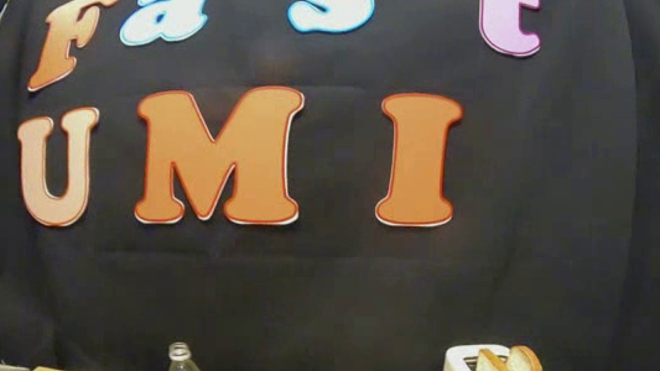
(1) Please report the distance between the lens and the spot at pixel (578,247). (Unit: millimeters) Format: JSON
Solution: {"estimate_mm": 773}
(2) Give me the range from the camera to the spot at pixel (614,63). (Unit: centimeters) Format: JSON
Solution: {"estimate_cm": 78.9}
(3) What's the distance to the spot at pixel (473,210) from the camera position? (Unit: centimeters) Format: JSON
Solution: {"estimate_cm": 79.1}
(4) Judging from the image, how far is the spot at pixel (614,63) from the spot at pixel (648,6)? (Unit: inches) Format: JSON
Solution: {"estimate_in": 10.3}
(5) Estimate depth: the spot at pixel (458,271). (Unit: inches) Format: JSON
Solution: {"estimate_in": 31.1}
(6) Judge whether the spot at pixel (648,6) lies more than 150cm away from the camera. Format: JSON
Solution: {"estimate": false}
